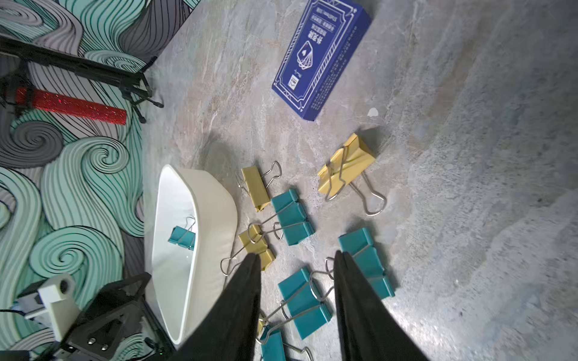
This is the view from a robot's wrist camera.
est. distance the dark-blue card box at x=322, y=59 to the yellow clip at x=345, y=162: 8.9 centimetres.
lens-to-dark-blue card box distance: 18.2 centimetres.
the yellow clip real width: 2.8 centimetres.
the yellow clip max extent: 5.8 centimetres.
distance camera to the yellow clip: 17.6 centimetres.
